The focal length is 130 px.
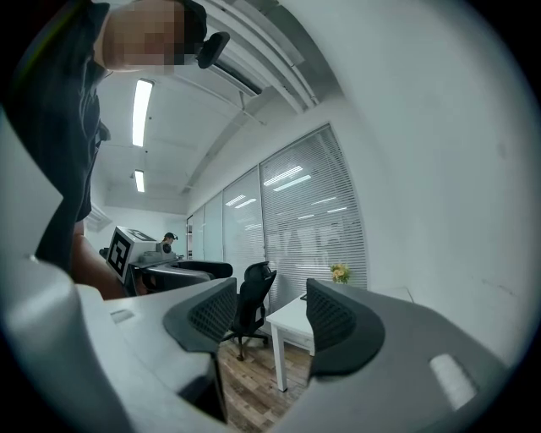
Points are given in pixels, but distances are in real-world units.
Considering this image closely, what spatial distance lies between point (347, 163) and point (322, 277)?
1.12 m

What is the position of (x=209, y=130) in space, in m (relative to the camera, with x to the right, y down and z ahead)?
(-1.369, -1.886, 2.374)

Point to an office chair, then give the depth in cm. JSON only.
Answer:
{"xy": [249, 309], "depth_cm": 109.1}

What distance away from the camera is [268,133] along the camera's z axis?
6.247 feet

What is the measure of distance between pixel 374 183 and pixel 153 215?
5.93m

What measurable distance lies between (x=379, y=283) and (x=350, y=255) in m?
0.33

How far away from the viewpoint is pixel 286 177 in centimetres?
157.5

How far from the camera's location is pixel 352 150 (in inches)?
40.59

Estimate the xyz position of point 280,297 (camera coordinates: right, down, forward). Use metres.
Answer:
(0.113, 0.989, 1.391)

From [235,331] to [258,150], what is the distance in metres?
2.50

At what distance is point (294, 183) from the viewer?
1476mm

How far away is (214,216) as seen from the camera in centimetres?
292.3

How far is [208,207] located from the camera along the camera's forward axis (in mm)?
3273

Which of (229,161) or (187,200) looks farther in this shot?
(187,200)

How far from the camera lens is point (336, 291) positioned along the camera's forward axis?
6.2 cm

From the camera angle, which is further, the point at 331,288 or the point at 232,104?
the point at 232,104

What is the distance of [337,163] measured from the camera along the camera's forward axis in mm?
1139

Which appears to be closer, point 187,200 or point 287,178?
point 287,178
